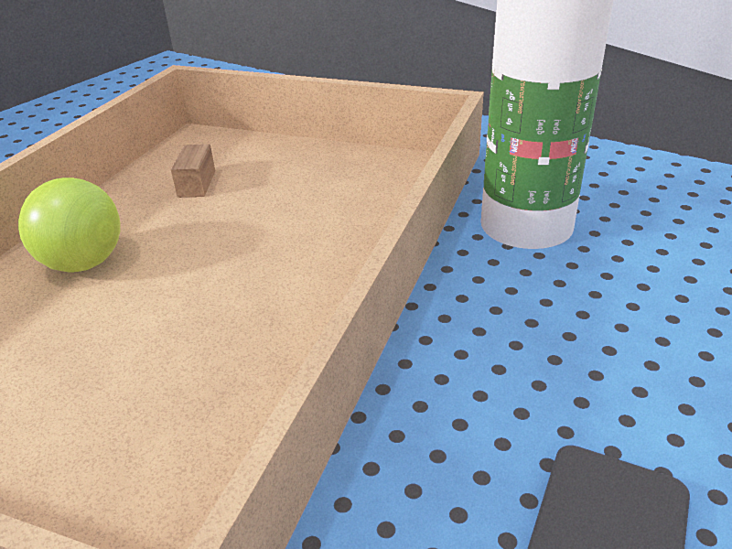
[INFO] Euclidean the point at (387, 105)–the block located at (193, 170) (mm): 233
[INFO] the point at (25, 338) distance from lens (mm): 519
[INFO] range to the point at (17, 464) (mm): 418
